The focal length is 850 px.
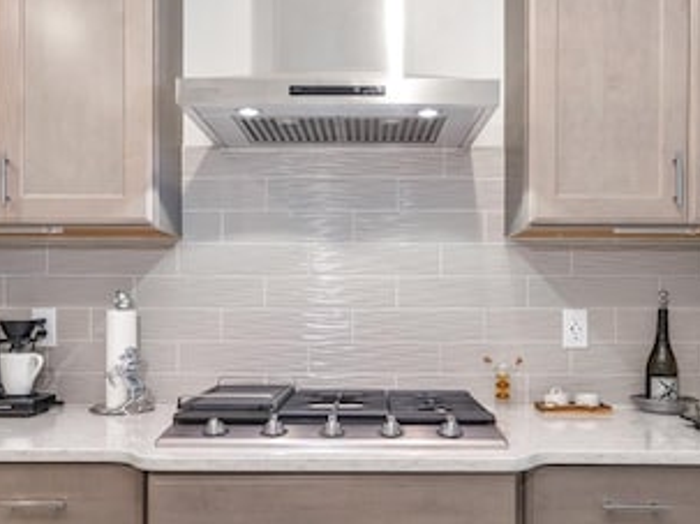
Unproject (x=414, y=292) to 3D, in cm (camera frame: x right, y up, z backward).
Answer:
(20, -9, -259)

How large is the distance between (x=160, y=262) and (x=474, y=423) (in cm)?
109

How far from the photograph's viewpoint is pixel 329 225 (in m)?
2.60

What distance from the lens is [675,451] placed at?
1.81 meters

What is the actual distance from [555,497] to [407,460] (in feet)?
1.10

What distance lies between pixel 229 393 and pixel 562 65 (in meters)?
1.21

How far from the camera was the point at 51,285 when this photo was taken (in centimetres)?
257

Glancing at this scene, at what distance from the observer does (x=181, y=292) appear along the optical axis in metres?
2.58

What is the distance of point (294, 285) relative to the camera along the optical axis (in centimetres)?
259

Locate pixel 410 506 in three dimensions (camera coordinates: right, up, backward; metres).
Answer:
(0.13, -0.53, -1.79)

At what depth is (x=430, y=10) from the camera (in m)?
2.62

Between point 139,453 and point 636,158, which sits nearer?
point 139,453

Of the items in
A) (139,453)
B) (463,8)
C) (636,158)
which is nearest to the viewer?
(139,453)

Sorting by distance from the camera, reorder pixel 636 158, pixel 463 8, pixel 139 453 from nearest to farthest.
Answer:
1. pixel 139 453
2. pixel 636 158
3. pixel 463 8

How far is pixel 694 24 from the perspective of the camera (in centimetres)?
221

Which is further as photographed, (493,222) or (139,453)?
(493,222)

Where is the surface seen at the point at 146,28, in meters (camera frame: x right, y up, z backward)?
(-0.52, 0.59, -2.22)

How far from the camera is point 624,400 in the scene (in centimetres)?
256

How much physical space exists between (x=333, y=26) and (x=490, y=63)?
1.86ft

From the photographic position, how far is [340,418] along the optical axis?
205 centimetres

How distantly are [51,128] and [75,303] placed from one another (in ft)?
1.95

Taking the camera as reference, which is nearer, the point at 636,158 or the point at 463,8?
the point at 636,158

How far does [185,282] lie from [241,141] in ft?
1.50
